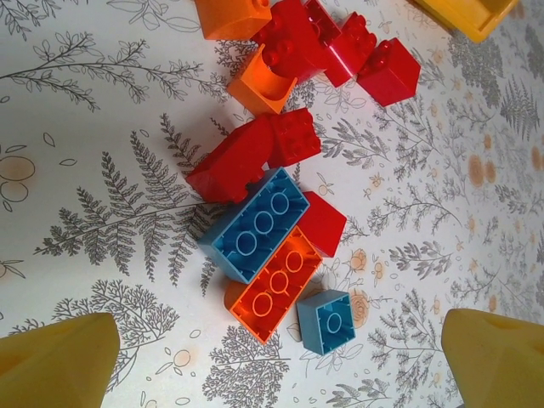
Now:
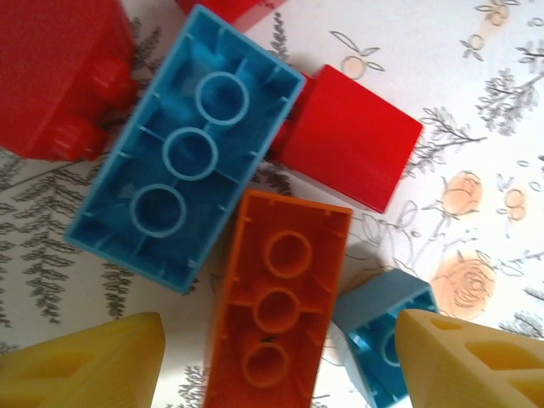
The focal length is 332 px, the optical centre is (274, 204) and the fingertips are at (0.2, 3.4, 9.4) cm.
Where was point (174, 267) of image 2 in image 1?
[246, 271]
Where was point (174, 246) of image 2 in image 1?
[248, 261]
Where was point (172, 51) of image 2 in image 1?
[267, 182]
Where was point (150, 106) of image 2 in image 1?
[255, 199]
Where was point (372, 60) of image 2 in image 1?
[330, 189]
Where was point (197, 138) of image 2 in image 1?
[267, 216]
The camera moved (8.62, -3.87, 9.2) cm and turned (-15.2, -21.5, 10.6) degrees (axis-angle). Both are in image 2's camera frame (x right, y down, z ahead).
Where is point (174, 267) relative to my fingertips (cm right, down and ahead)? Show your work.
Same point in image 1: (246, 271)
Lens distortion: small
With the camera's turn undone = (246, 271) rotated by (15.2, 21.5, -10.6) degrees = (378, 175)
Shift in x = 378 - 174 = 204 px
Pixels from centre = 378 - 274 = 104 px
Depth = (focal length · move right - pixels from centre · move ahead) / shift = (332 · 8.62 - 104 · 9.2) / 204 = (2861.84 - 956.8) / 204 = 1905.04 / 204 = 9.3 cm
Right of the camera = (x - centre x) · depth / focal length = (174 - 274) · 9.3 / 332 = -2.8 cm
Down from the camera = (y - centre y) · depth / focal length = (267 - 204) · 9.3 / 332 = 1.8 cm
Offset = (right, down, depth) - fingertips = (-2.8, 1.8, 9.3) - (0.2, 3.4, 9.4) = (-3.0, -1.6, -0.1) cm
Between the fingers? maybe
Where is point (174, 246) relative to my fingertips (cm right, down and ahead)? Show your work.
Same point in image 1: (248, 261)
Lens distortion: small
With the camera's turn undone = (248, 261) rotated by (15.2, 21.5, -10.6) degrees = (378, 164)
Shift in x = 378 - 174 = 204 px
Pixels from centre = 378 - 274 = 104 px
Depth = (focal length · move right - pixels from centre · move ahead) / shift = (332 · 8.62 - 104 · 9.2) / 204 = (2861.84 - 956.8) / 204 = 1905.04 / 204 = 9.3 cm
Right of the camera = (x - centre x) · depth / focal length = (174 - 274) · 9.3 / 332 = -2.8 cm
Down from the camera = (y - centre y) · depth / focal length = (246 - 204) · 9.3 / 332 = 1.2 cm
Offset = (right, down, depth) - fingertips = (-2.8, 1.2, 9.3) - (0.2, 3.4, 9.4) = (-3.0, -2.2, -0.1) cm
Between the fingers? no
